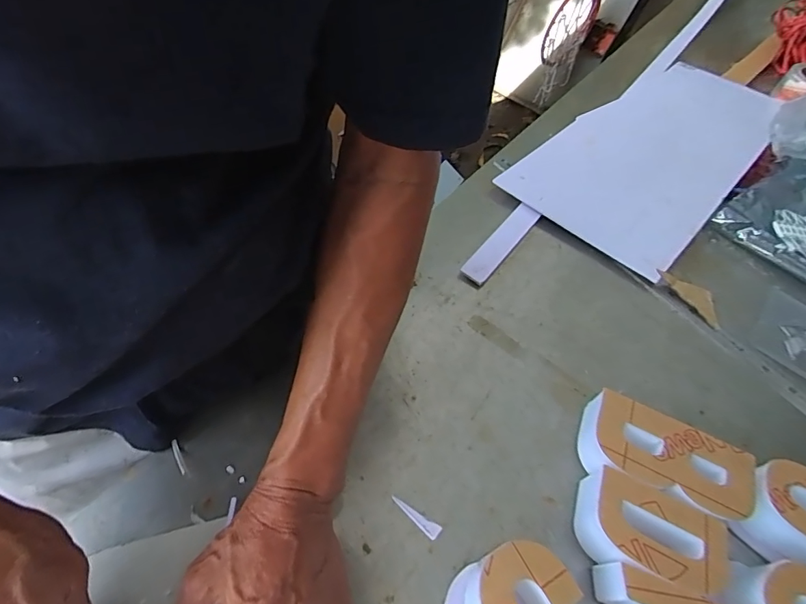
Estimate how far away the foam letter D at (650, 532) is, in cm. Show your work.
Endpoints: (573, 511), (728, 558)
Real span ≈ 11.6 cm
Apparent span = sqrt((728 - 573)^2 + (558 - 511)^2) = 162 px
Focal length ≈ 450 px
Distance = focal length * real span / apparent span = 450 * 11.6 / 162 = 32.2 cm
